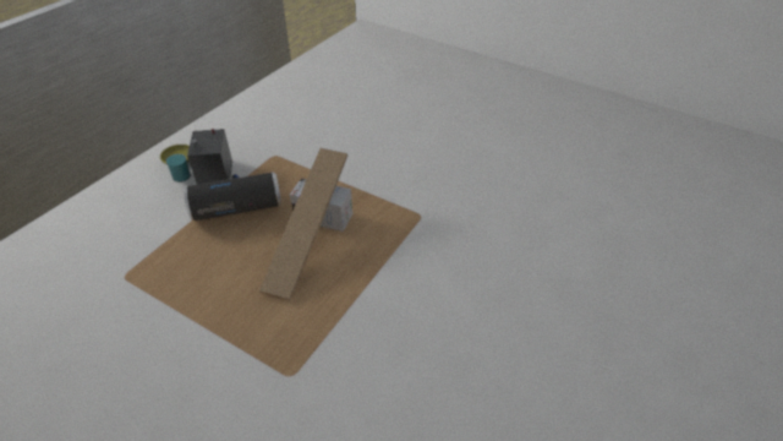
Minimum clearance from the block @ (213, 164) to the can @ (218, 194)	32 millimetres
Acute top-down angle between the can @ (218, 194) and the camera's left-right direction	15°
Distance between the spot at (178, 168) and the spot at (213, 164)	67 millimetres
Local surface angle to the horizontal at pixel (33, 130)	90°
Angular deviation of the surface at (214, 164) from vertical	0°
